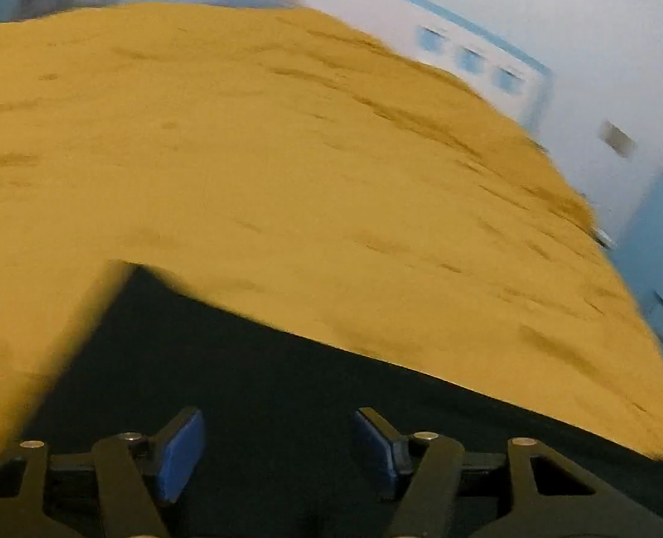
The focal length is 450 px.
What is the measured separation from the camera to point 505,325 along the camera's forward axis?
0.387 meters

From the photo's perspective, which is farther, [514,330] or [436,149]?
[436,149]

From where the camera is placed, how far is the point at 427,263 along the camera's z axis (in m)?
0.446

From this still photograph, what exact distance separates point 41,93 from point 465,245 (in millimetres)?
574

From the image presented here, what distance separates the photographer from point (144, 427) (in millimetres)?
184

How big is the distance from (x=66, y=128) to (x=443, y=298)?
0.430 metres

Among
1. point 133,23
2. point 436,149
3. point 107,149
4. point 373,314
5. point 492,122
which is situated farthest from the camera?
point 492,122

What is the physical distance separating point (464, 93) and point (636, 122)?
3.438 feet

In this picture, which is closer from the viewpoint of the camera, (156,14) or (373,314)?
(373,314)

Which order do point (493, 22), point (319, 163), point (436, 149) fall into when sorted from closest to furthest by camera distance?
point (319, 163) < point (436, 149) < point (493, 22)

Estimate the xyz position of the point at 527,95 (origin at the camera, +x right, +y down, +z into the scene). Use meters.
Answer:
(0.809, -0.711, 1.627)

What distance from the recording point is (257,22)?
1.094 metres

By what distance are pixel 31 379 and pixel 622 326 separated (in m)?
0.733

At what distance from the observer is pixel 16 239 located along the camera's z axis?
257 mm

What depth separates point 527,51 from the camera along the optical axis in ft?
5.167

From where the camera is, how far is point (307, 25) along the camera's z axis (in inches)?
47.92

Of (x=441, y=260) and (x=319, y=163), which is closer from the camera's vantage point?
(x=441, y=260)

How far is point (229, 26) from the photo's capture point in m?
1.020

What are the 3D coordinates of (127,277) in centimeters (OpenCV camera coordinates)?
(-12.8, 0.4, 26.4)

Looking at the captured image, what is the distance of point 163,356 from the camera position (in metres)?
0.222

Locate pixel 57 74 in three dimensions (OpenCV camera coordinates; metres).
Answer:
(-0.392, -0.302, 0.535)

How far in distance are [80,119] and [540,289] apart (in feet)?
1.915

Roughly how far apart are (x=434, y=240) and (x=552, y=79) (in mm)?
1578
